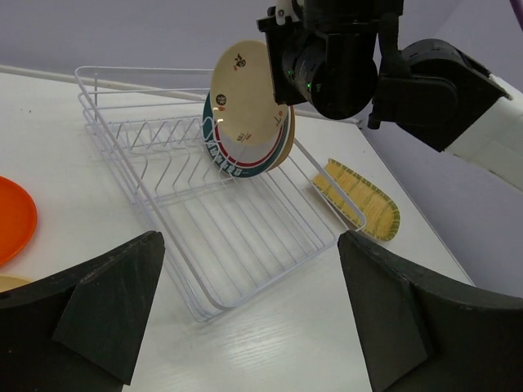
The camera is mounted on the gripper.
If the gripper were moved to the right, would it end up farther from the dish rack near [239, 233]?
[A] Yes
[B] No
A
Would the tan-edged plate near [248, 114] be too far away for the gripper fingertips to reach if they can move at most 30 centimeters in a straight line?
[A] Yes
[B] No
A
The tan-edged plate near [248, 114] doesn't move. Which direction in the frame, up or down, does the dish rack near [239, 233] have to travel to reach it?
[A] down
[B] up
B
